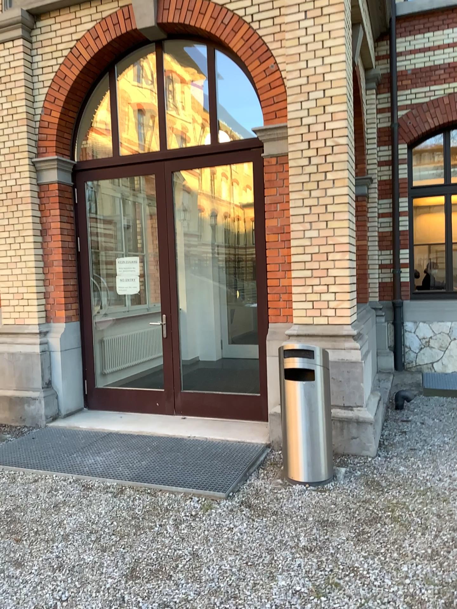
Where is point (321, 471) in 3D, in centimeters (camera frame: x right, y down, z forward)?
(70, 129, 375)

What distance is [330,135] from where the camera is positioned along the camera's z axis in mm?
4418

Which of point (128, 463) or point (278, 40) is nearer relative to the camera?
point (128, 463)

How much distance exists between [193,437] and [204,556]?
198cm

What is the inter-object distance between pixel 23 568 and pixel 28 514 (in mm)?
690

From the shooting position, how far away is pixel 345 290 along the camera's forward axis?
173 inches

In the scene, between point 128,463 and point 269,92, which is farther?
point 269,92

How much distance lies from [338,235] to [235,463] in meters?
2.10

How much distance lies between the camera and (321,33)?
14.3 ft

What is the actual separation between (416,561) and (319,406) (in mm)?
1222

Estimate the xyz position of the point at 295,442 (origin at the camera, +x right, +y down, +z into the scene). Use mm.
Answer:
(497, 1064, 3711)

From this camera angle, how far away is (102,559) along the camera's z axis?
9.27ft

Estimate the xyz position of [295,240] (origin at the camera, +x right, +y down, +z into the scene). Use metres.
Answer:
(0.61, -0.52, 4.54)

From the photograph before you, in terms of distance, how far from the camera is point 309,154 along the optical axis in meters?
4.44

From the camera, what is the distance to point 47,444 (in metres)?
4.66

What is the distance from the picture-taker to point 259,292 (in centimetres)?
486

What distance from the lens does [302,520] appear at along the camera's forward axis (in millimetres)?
3191

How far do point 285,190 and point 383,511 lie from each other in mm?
2757

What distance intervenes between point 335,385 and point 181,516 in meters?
1.74

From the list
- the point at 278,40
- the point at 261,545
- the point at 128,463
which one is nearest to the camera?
the point at 261,545

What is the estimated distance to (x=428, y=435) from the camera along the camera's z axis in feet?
15.2

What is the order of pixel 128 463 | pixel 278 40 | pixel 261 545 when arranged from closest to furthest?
pixel 261 545, pixel 128 463, pixel 278 40
